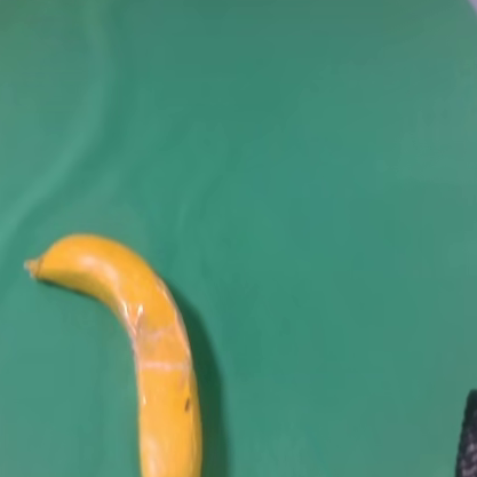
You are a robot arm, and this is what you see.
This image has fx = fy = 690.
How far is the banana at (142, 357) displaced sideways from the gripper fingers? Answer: 0.014 m to the left.
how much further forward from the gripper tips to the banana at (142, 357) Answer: ~0.221 m.
